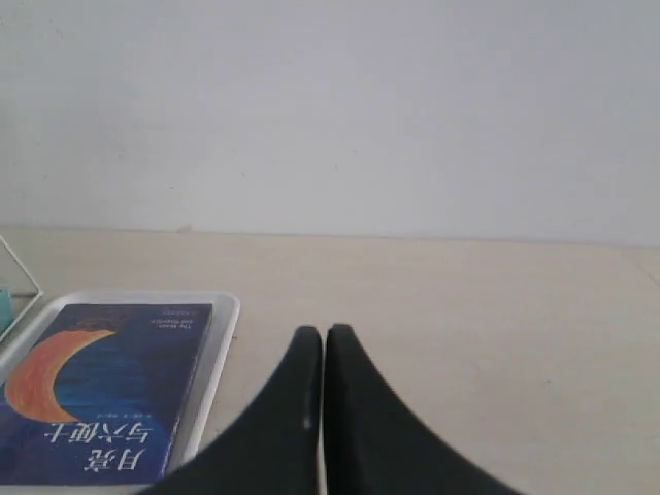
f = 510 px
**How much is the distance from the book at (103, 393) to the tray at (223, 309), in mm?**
147 mm

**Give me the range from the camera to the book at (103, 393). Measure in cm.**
39.9 cm

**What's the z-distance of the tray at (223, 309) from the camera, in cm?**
52.3 cm

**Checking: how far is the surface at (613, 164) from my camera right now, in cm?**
63.9 cm

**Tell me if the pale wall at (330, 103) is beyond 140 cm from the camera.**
no

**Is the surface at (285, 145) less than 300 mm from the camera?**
no

